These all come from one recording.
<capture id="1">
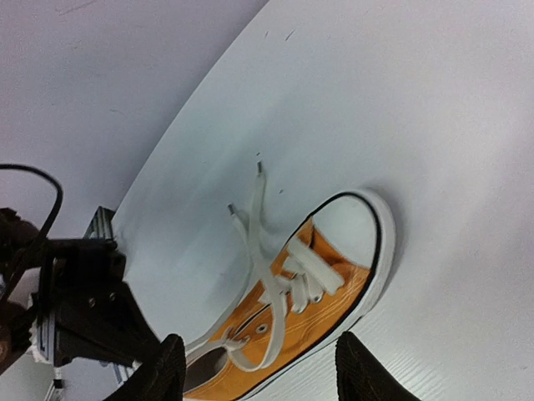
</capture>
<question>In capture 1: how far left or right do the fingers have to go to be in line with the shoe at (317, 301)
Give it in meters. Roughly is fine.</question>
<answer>right by 0.04 metres</answer>
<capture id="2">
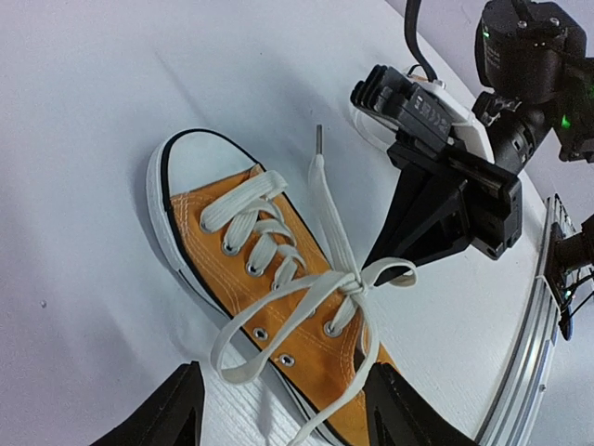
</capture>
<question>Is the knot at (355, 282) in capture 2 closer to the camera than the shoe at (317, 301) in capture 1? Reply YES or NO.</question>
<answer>YES</answer>
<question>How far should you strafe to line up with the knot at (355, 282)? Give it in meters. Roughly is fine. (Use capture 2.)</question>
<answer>right by 0.03 metres</answer>
